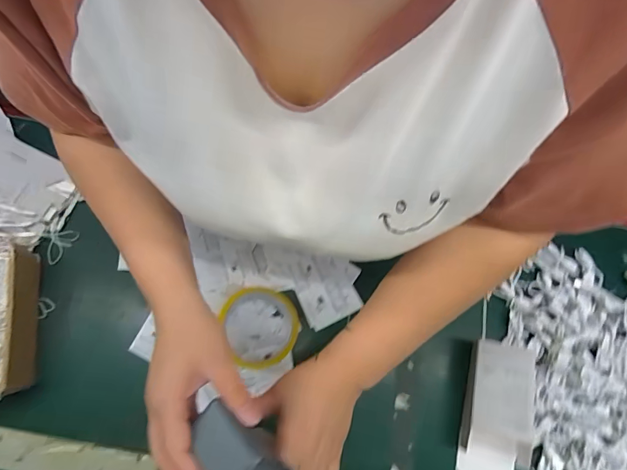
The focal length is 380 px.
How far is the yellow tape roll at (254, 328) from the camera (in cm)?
45.3
